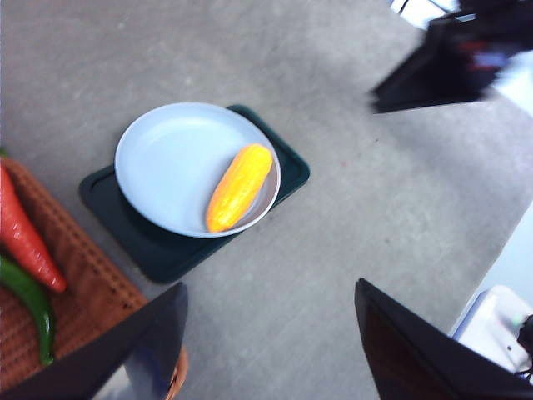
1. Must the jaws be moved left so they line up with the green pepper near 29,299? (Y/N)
Y.
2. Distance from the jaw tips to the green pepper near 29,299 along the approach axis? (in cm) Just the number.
18.5
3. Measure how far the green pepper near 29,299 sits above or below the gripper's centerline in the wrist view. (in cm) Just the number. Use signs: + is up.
-13.3
